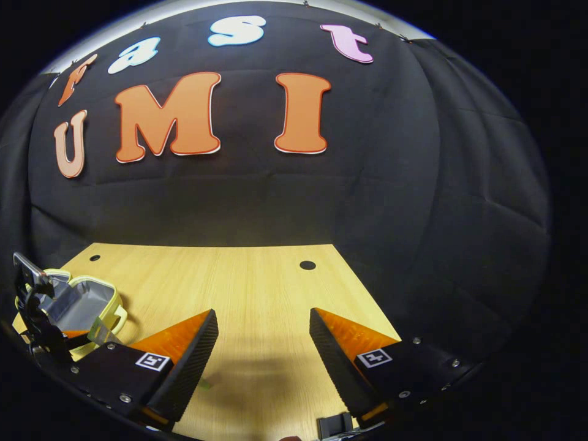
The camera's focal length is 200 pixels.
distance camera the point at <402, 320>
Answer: It's roughly 66.9 cm from the lens.
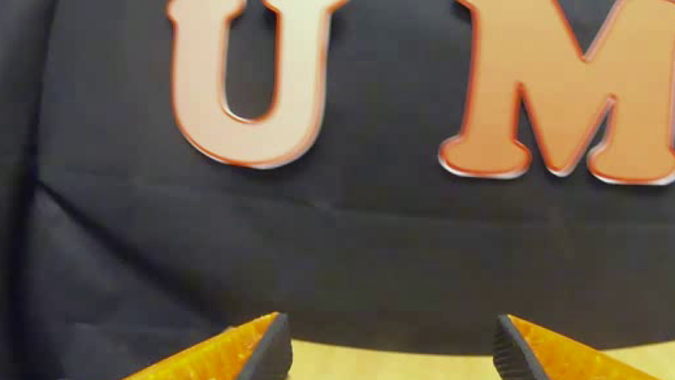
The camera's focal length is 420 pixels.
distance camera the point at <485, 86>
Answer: It's roughly 45.6 cm from the lens.
